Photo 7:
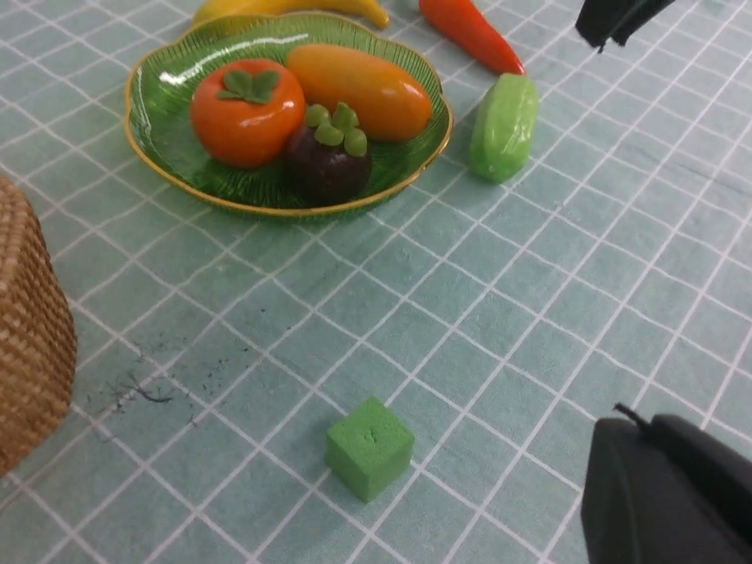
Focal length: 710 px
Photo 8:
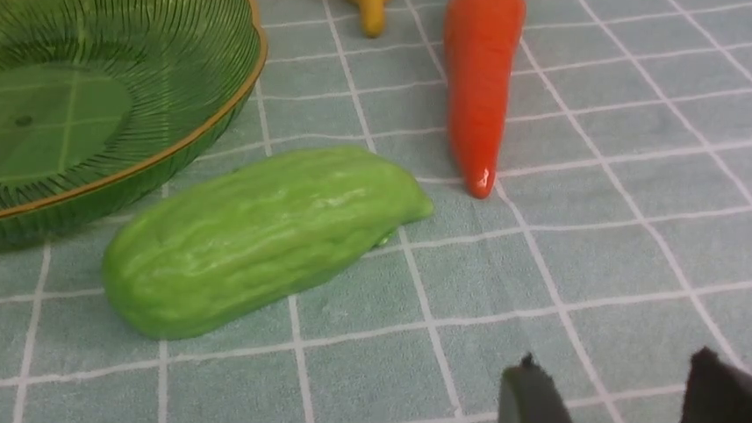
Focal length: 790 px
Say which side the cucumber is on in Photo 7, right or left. right
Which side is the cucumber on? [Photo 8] left
